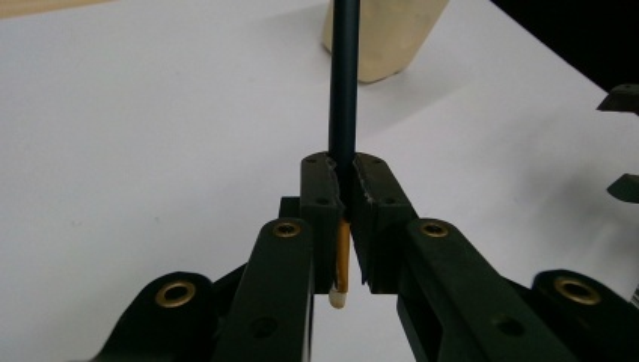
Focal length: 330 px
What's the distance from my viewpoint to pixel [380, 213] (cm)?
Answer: Estimated at 8.0 cm.
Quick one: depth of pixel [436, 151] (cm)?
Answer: The camera is 31.4 cm from pixel [436, 151].
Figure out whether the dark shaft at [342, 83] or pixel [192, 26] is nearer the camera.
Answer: The dark shaft at [342, 83].
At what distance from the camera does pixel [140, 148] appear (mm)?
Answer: The depth is 243 mm.
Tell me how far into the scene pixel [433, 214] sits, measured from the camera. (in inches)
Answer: Depth: 10.9 in.
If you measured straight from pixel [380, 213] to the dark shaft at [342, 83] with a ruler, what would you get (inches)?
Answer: They're about 2.3 in apart.
